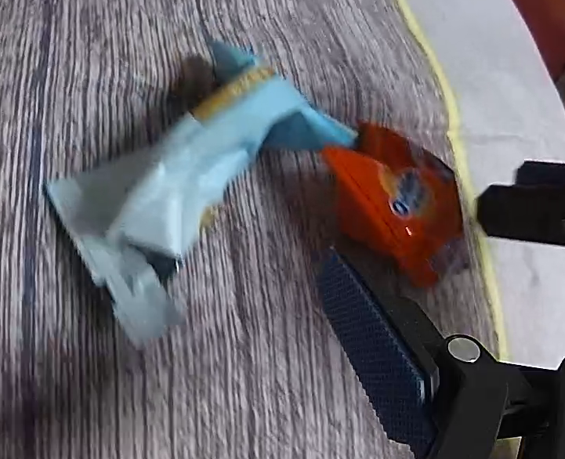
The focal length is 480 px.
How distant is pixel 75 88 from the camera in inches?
6.72

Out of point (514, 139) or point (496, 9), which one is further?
point (496, 9)

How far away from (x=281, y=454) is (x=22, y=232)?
0.126m

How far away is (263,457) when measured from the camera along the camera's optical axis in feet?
0.554

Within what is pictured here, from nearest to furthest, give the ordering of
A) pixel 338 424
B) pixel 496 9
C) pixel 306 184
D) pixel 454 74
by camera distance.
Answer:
pixel 338 424, pixel 306 184, pixel 454 74, pixel 496 9

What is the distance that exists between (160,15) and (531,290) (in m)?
0.286

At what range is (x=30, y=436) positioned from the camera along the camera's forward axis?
128mm

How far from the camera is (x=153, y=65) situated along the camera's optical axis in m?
0.195

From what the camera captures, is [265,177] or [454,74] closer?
[265,177]

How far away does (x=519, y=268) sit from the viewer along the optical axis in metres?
0.295

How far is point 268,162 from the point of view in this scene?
0.210 metres

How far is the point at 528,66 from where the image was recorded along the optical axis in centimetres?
42.4

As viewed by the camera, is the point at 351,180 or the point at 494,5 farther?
the point at 494,5

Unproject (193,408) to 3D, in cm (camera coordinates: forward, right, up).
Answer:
(16.0, -2.7, -6.4)

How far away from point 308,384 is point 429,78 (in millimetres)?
214

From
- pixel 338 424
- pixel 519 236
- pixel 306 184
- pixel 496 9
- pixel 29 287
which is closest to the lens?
pixel 29 287

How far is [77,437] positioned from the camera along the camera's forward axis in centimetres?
13.6

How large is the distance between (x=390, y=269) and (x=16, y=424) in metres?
0.168

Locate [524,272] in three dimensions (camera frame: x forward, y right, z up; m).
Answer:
(0.296, 0.165, -0.037)

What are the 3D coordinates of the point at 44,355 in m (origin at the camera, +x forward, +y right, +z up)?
(0.138, -0.072, -0.044)

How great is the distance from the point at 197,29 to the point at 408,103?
0.453 ft

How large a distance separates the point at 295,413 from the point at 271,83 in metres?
0.123

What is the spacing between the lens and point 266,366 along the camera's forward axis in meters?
0.180
